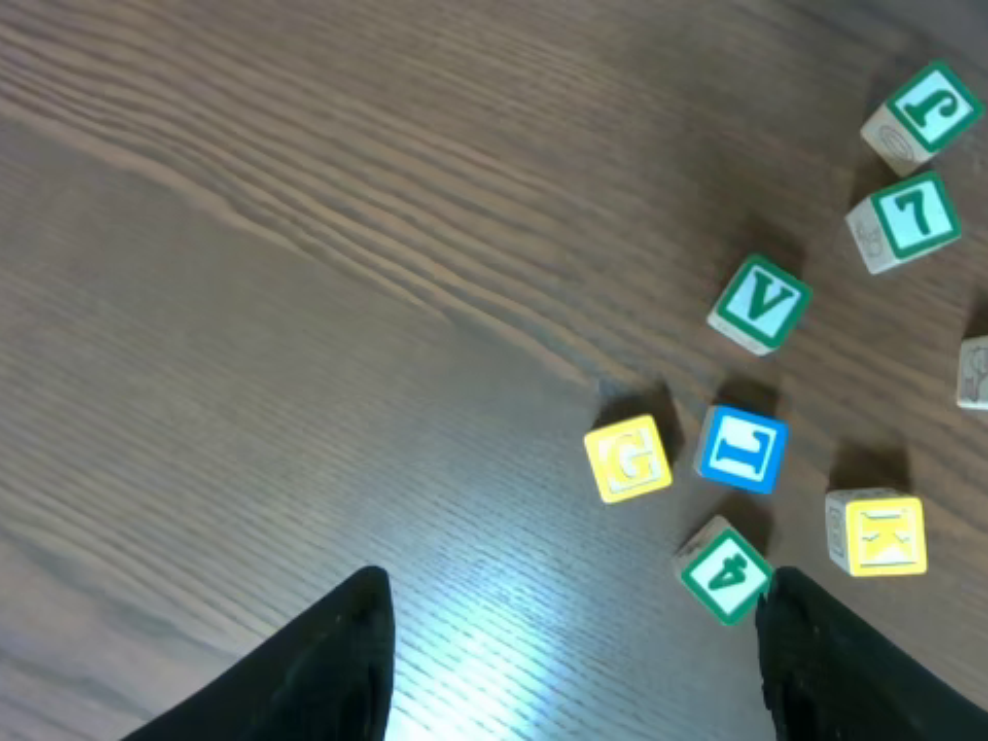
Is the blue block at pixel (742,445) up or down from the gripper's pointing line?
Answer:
Down
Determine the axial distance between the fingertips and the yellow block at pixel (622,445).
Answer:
6.5 inches
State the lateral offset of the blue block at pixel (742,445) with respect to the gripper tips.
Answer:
Right 2.8 inches
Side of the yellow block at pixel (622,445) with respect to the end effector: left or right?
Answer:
Right
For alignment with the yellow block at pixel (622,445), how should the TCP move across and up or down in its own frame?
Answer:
Right 0.9 inches and down 3.0 inches
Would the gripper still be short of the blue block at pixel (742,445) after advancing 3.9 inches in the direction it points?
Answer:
Yep
